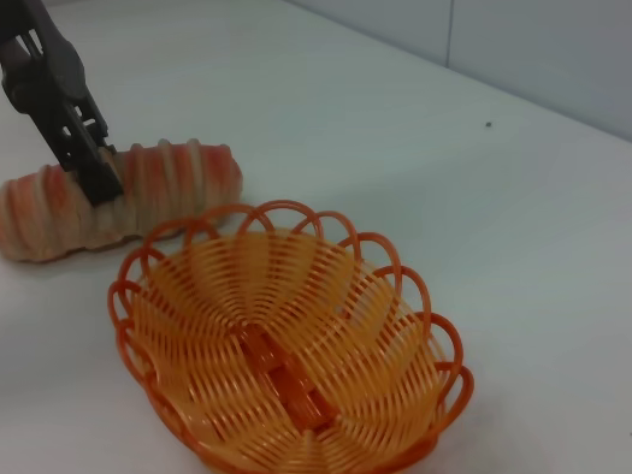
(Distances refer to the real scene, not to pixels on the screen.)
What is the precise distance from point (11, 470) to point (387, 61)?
498 millimetres

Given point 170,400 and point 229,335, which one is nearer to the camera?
point 170,400

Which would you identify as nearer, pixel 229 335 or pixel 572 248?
pixel 229 335

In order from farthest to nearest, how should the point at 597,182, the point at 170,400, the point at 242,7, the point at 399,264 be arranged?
the point at 242,7
the point at 597,182
the point at 399,264
the point at 170,400

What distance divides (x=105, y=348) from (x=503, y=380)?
186 mm

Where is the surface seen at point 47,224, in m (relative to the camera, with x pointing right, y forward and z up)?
(-0.143, 0.389, 0.007)

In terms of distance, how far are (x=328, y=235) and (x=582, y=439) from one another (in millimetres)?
185

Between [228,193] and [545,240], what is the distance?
0.185 metres

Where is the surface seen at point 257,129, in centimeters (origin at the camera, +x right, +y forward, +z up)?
(-4.5, 55.7, 8.2)

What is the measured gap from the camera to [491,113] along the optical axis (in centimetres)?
57.0

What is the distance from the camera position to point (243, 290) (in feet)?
1.148

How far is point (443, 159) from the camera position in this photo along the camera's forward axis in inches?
19.92

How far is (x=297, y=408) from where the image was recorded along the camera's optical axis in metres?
0.303

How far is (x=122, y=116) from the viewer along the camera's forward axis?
0.584 metres

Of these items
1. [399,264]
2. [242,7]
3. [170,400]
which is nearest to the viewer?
[170,400]

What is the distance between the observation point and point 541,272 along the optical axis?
39.2cm

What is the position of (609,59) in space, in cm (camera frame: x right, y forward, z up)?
(20.7, 51.9, 12.5)

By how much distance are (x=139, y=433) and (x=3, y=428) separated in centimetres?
5.8

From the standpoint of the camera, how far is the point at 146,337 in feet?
1.011

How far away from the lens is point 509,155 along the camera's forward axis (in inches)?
20.03

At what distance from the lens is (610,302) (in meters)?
0.368

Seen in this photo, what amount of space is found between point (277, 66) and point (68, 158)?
33.6 centimetres

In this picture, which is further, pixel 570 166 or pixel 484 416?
pixel 570 166
